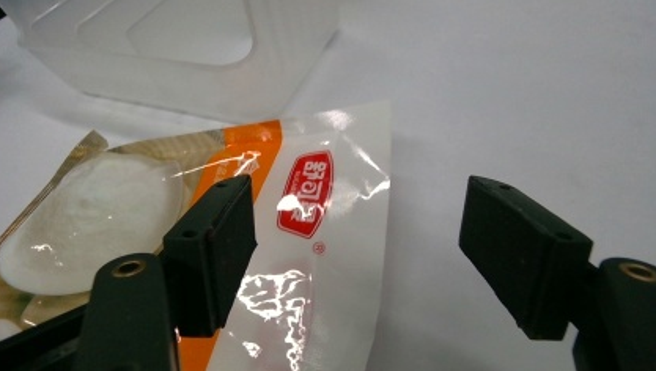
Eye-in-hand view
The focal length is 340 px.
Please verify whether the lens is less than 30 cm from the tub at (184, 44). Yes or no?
yes
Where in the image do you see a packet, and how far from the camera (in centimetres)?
(310, 233), 15.0 cm
